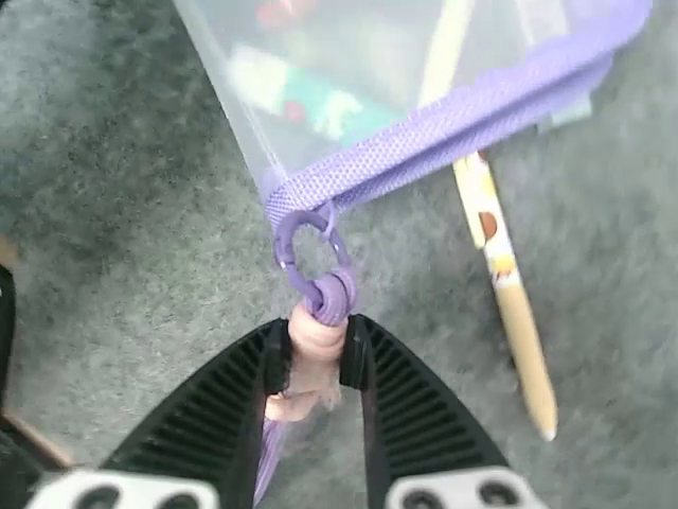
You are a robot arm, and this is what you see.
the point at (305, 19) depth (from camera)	19.5 centimeters
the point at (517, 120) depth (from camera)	18.4 centimeters
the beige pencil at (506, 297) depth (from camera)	19.3 centimeters
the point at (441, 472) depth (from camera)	8.0 centimeters
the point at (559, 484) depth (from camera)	20.7 centimeters
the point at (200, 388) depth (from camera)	9.9 centimeters
